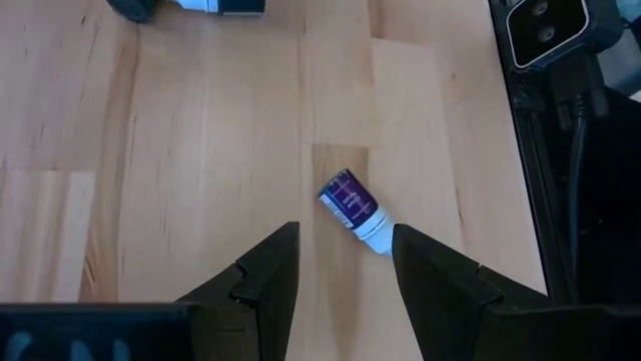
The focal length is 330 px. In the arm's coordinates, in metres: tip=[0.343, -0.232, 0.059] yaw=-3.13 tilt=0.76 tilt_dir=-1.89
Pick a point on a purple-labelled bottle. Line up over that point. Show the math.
Purple-labelled bottle: at (353, 206)
Spot straight below the gripper: (316, 258)
Gap right in the picture ≈ 0.011 m
Gap up in the picture ≈ 0.020 m
Picture right, in the arm's axes = (cos(yaw), sin(yaw)) = (cos(-3.13), sin(-3.13)) = (-1.000, -0.012)
Picture up, in the arm's axes = (-sin(yaw), cos(yaw)) = (0.012, -1.000)
Move = gap right × picture right + gap up × picture up = 0.011 × (-1.000, -0.012) + 0.020 × (0.012, -1.000) = (-0.011, -0.020) m
Target = tip + move = (0.343, -0.232) + (-0.011, -0.020) = (0.332, -0.252) m
Length of the move = √((-0.011)² + (-0.020)²) = 0.023 m
Lined up to begin with (within 0.02 m)? 0.023 ≥ 0.02, so no
